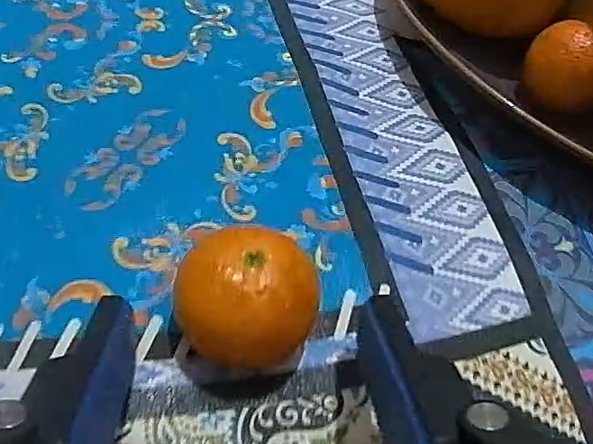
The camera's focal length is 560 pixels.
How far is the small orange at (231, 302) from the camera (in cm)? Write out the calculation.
Physical size ≈ 3.2 cm
Opposite edges: (173, 302), (320, 302)
Apparent size = 320 − 173 = 147 px
Distance from the camera = focal length × physical size ÷ apparent size = 560 × 3.2 ÷ 147 = 12.2 cm
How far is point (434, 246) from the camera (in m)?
0.154
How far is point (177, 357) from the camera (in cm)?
12.5
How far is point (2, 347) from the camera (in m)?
0.120
